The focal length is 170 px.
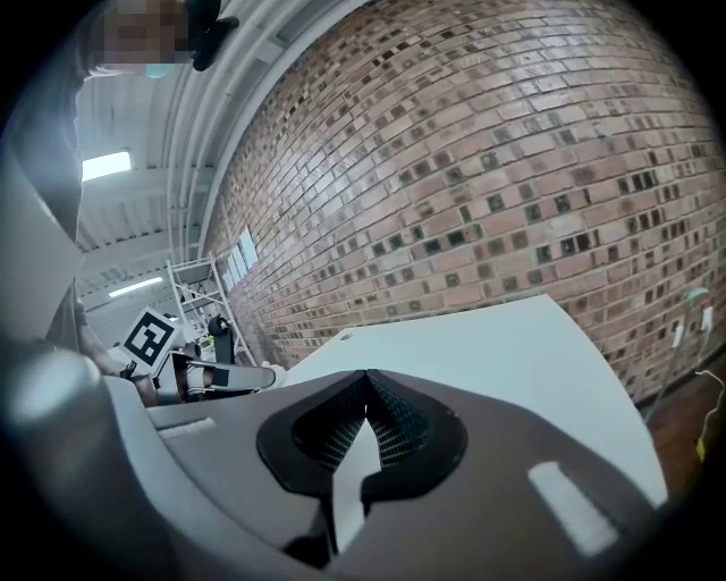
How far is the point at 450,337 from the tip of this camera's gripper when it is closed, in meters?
0.390

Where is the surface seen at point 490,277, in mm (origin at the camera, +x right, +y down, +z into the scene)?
(379, -31, 448)

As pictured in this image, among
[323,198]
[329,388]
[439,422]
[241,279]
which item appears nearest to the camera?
[439,422]

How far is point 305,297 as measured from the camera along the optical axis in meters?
0.951

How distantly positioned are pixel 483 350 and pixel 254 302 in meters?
1.699

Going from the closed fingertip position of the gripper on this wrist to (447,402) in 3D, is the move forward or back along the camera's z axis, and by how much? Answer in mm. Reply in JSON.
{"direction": "back", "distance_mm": 41}

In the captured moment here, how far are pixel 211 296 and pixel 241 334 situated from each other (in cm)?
74.1

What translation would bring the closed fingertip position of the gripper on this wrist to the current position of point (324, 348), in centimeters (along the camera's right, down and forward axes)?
(-15.4, 19.5, 55.3)

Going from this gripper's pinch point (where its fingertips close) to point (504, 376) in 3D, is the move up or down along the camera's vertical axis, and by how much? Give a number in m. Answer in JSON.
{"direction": "down", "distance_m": 0.095}

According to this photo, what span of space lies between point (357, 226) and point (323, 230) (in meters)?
0.187

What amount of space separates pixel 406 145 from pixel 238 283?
1867 millimetres

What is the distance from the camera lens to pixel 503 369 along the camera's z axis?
0.235m

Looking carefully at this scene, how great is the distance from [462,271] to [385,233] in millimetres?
291

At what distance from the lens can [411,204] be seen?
517 millimetres

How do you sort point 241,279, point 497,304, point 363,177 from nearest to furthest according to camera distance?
point 497,304 < point 363,177 < point 241,279

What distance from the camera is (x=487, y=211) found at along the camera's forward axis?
40.5 cm

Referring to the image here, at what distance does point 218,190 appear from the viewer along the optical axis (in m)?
1.423

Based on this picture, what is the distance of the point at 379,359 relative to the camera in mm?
455

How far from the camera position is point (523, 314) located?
0.338m

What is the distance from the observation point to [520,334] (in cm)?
28.8

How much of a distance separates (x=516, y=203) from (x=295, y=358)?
1569mm

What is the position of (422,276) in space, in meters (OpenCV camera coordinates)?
(0.196, -0.039, 0.565)

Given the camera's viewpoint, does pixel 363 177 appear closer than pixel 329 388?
No

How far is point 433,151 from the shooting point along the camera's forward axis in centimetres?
42.5

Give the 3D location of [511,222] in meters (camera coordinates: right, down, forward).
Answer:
(0.410, -0.182, 0.378)

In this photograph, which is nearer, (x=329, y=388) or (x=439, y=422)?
(x=439, y=422)

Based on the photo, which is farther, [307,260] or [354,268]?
[307,260]
